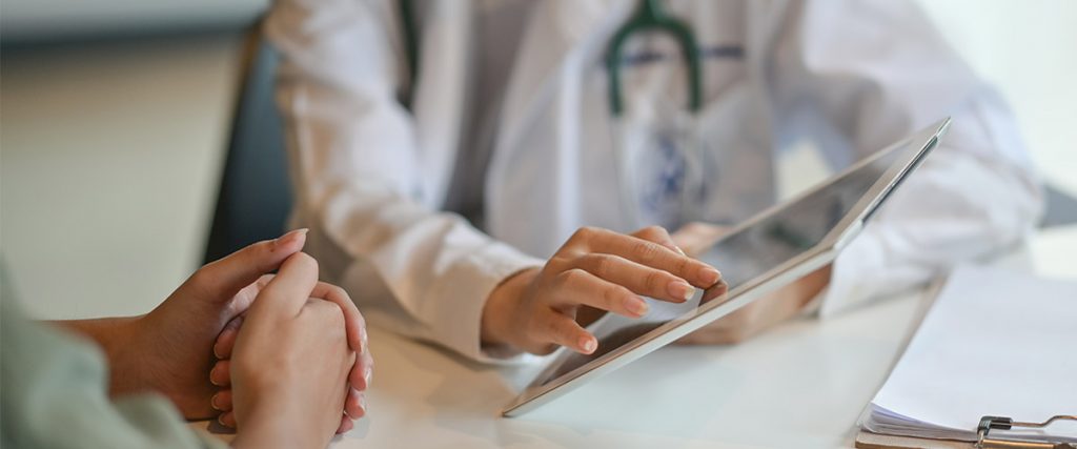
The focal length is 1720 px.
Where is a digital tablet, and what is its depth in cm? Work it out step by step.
Pixel: (746, 267)
Endpoints: (506, 415), (949, 122)
Size in the image = √((949 − 506)² + (415 − 122)²) = 531 px
Real size ≈ 27.5 cm
Distance = focal length × real size ÷ size in the image = 1720 × 27.5 ÷ 531 = 89.1 cm
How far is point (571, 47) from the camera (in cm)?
132.6
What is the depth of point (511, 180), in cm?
139.2
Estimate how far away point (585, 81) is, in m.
1.387
